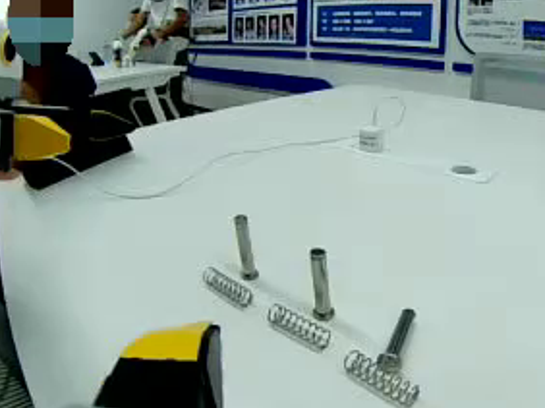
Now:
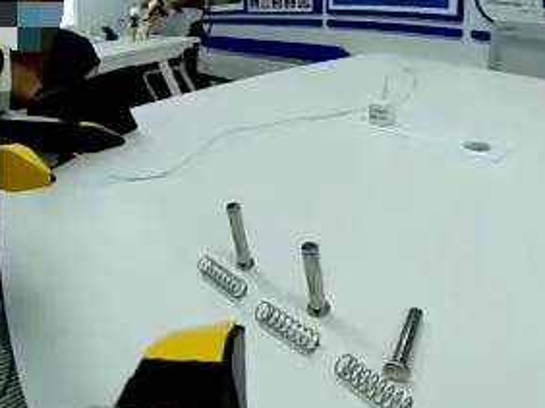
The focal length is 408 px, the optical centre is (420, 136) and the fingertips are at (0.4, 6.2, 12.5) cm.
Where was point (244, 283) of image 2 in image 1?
[249, 292]
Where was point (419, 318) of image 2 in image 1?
[411, 318]
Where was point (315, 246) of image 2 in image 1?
[323, 252]
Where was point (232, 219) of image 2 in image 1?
[239, 231]
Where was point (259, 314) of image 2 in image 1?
[272, 316]
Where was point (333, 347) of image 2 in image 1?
[341, 344]
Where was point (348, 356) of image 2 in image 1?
[356, 352]
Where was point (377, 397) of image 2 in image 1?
[386, 388]
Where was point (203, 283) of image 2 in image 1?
[209, 292]
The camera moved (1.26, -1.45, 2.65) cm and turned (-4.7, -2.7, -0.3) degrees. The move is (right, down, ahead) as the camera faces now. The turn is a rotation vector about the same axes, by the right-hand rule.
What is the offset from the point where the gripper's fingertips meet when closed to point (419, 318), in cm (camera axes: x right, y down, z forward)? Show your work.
Same point in image 1: (411, 318)
Lens distortion: significant, but it mostly cancels in the depth
With the camera's turn undone = (411, 318) rotated by (4.7, 2.7, 0.3) degrees = (429, 279)
Disparity in y = 279 - 318 = -39 px
Pixels from centre = 279 - 136 = 143 px
Depth = (focal length * move down - pixels from centre * move ahead) / disparity = (408 * (-1.45) - 143 * 2.65) / (-39) = (-591.6 - 378.95) / (-39) = -970.55 / (-39) = 24.9 cm
Right of the camera: about -0.1 cm
Down from the camera: about 11.9 cm
From the fingertips = (right, down, depth) - fingertips = (-0.1, 11.9, 24.9) - (0.4, 6.2, 12.5) = (-0.5, 5.7, 12.4) cm
If I closed now, would that point be between the fingertips? no
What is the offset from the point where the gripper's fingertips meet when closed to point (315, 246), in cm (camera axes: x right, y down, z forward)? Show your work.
Same point in image 1: (323, 252)
Lens distortion: small
With the camera's turn undone = (323, 252) rotated by (4.7, 2.7, 0.3) degrees = (344, 215)
Disparity in y = 215 - 246 = -31 px
Pixels from centre = 215 - 136 = 79 px
Depth = (focal length * move down - pixels from centre * move ahead) / disparity = (408 * (-1.45) - 79 * 2.65) / (-31) = (-591.6 - 209.35) / (-31) = -800.95 / (-31) = 25.8 cm
Right of the camera: about -7.0 cm
Down from the camera: about 7.3 cm
From the fingertips = (right, down, depth) - fingertips = (-7.0, 7.3, 25.8) - (0.4, 6.2, 12.5) = (-7.4, 1.1, 13.3) cm
If I closed now, would that point be between the fingertips? no
